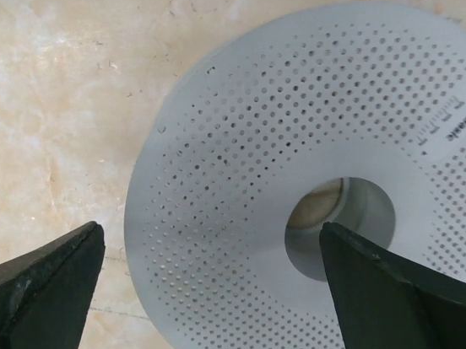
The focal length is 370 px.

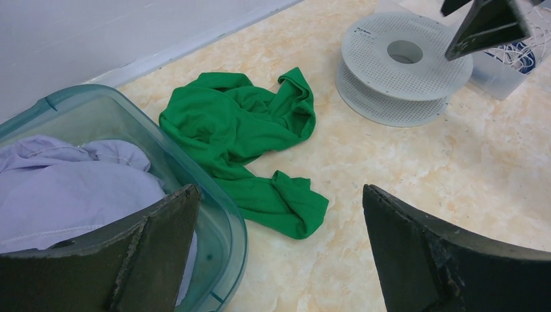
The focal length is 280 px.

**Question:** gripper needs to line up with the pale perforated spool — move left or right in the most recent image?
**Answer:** right

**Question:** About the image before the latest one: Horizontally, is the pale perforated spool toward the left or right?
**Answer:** right

